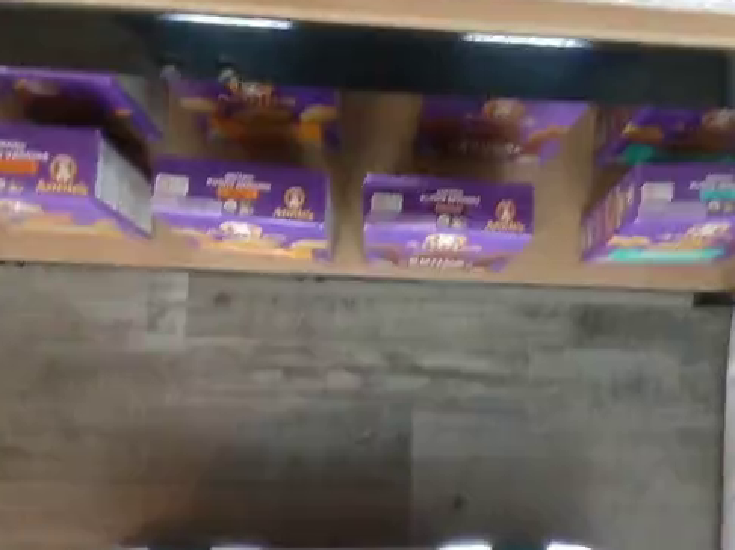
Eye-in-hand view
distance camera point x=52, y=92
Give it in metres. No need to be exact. Roughly 0.81 m.
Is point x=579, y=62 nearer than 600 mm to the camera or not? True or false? true
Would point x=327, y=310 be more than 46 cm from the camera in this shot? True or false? true
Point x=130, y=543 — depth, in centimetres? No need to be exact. It's about 98 cm away.
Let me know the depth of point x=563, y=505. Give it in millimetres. Estimated at 983 mm.
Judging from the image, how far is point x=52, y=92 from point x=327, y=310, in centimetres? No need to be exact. Looks like 36 cm.
